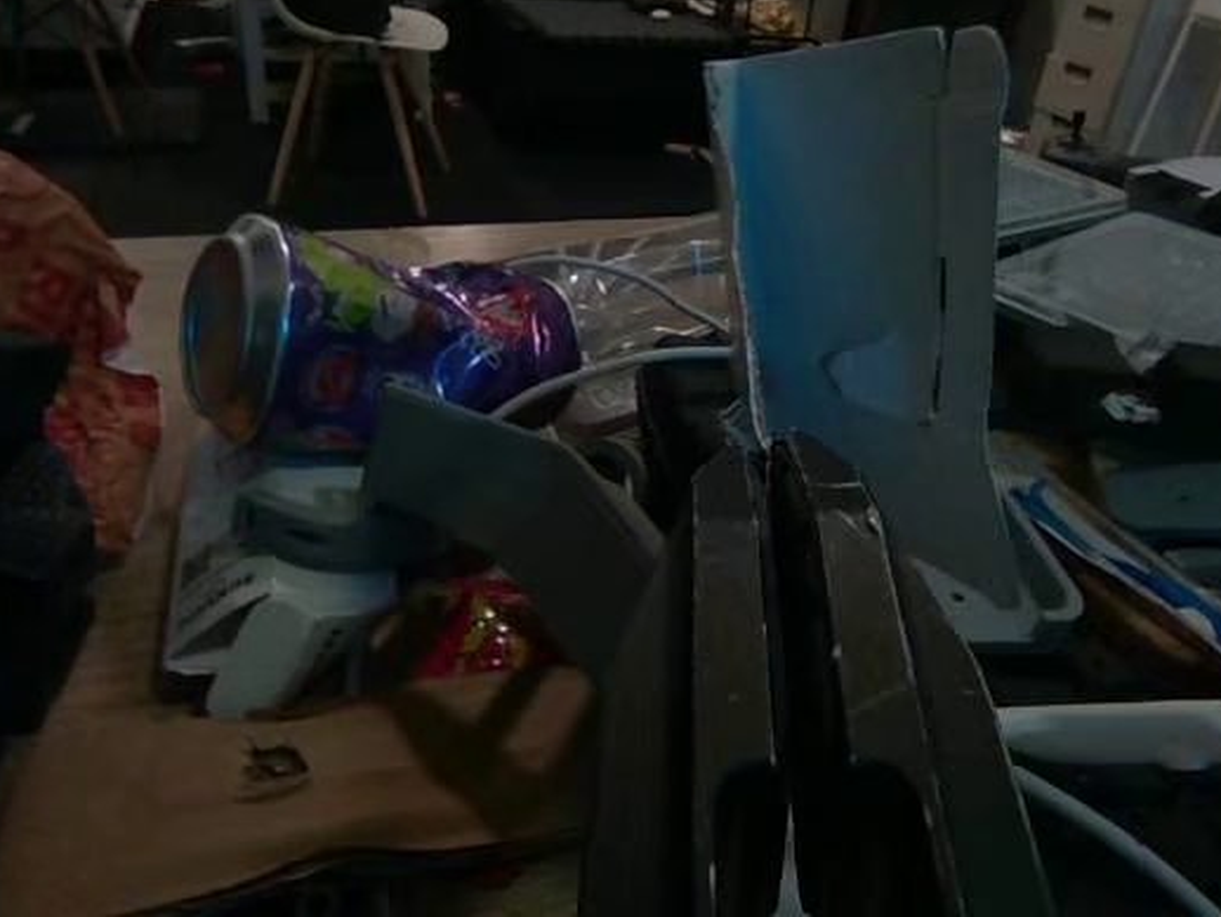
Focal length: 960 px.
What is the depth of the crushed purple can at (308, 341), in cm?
25.2
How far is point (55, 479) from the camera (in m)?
0.194
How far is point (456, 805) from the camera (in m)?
0.189
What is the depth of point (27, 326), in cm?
24.5
